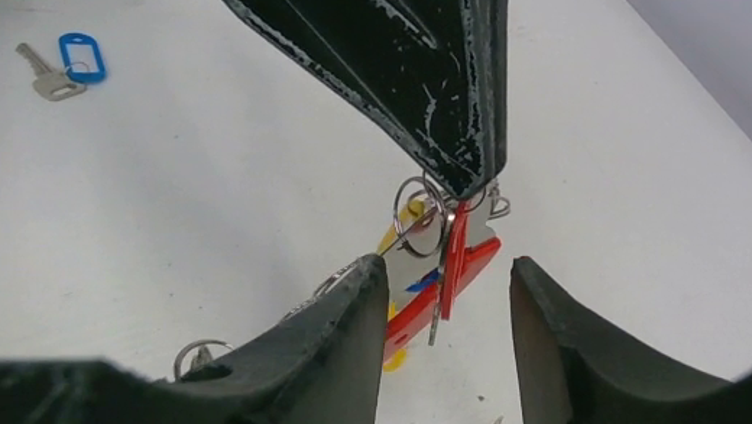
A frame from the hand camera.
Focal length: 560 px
Which side of centre, left or right, is the only one the blue tag at column 81, row 57 is absent from?
Answer: right
Panning which way, left or right, would carry the blue tag at column 81, row 57 out of view before it ever reaches the centre?
Answer: right
